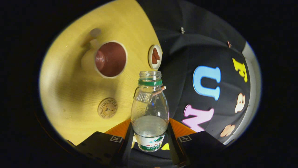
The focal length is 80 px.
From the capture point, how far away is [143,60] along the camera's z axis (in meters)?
0.412

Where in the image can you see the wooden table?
(69,88)

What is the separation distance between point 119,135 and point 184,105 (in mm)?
569

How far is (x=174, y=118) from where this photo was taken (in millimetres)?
542

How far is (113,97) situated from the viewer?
0.860 feet

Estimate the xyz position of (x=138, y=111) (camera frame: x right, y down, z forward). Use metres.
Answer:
(-0.016, 0.037, 0.096)

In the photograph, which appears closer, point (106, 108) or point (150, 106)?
point (150, 106)

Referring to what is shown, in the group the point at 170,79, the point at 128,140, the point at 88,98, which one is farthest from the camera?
the point at 170,79

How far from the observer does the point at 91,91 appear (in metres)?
0.174

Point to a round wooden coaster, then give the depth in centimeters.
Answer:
(107, 108), 23.6 centimeters

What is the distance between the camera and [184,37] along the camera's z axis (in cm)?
64.5

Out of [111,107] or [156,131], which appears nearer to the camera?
[156,131]

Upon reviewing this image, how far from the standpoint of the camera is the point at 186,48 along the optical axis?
25.97 inches

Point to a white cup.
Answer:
[109, 59]

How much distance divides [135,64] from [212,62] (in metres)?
0.726

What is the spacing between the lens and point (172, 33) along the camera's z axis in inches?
26.33

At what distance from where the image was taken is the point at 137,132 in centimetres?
9.7

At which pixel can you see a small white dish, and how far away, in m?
(155, 56), 0.499 m

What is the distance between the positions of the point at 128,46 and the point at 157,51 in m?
0.294

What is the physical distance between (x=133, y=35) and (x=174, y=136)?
430 mm

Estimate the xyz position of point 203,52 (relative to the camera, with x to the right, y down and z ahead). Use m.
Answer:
(0.550, -0.417, 0.579)

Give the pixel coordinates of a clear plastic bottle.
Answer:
(150, 109)
